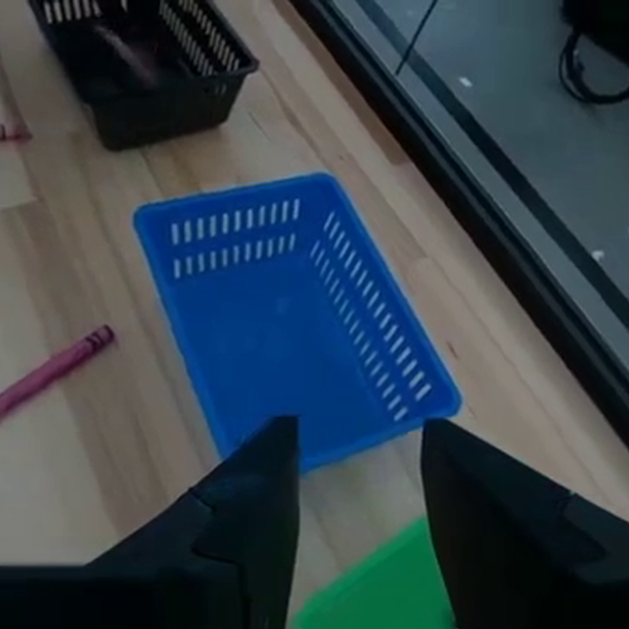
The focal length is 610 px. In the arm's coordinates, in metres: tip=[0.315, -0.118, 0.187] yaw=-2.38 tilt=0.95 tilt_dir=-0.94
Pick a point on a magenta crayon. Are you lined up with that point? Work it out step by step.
Magenta crayon: pixel (66, 361)
Spot straight below the gripper: (254, 617)
Error right in the picture ≈ -0.103 m
Error up in the picture ≈ 0.115 m
Picture right, in the arm's axes = (cos(yaw), sin(yaw)) = (cos(-2.38), sin(-2.38)) = (-0.724, -0.690)
Picture up, in the arm's axes = (-sin(yaw), cos(yaw)) = (0.690, -0.724)
Move = error right × picture right + error up × picture up = -0.103 × (-0.724, -0.690) + 0.115 × (0.690, -0.724) = (0.154, -0.012) m
New position = tip + move = (0.315, -0.118) + (0.154, -0.012) = (0.469, -0.130) m
Distance to move = √(0.154² + (-0.012)²) = 0.154 m
Lined up (within 0.02 m)? 0.154 ≥ 0.02, so no
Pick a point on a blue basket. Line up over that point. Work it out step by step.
Blue basket: pixel (300, 337)
Spot straight below the gripper: (254, 617)
Error right in the picture ≈ 0.018 m
Error up in the picture ≈ 0.146 m
Picture right, in the arm's axes = (cos(yaw), sin(yaw)) = (cos(-2.38), sin(-2.38)) = (-0.724, -0.690)
Picture up, in the arm's axes = (-sin(yaw), cos(yaw)) = (0.690, -0.724)
Move = error right × picture right + error up × picture up = 0.018 × (-0.724, -0.690) + 0.146 × (0.690, -0.724) = (0.088, -0.118) m
New position = tip + move = (0.315, -0.118) + (0.088, -0.118) = (0.403, -0.236) m
Distance to move = √(0.088² + (-0.118)²) = 0.147 m
Lined up before the move (within 0.02 m)? 0.147 ≥ 0.02, so no
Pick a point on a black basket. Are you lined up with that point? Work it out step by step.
Black basket: pixel (177, 30)
Spot straight below the gripper: (254, 617)
Error right in the picture ≈ -0.080 m
Error up in the picture ≈ 0.386 m
Picture right, in the arm's axes = (cos(yaw), sin(yaw)) = (cos(-2.38), sin(-2.38)) = (-0.724, -0.690)
Picture up, in the arm's axes = (-sin(yaw), cos(yaw)) = (0.690, -0.724)
Move = error right × picture right + error up × picture up = -0.080 × (-0.724, -0.690) + 0.386 × (0.690, -0.724) = (0.324, -0.224) m
New position = tip + move = (0.315, -0.118) + (0.324, -0.224) = (0.639, -0.342) m
Distance to move = √(0.324² + (-0.224)²) = 0.394 m
Lined up (within 0.02 m)? 0.394 ≥ 0.02, so no
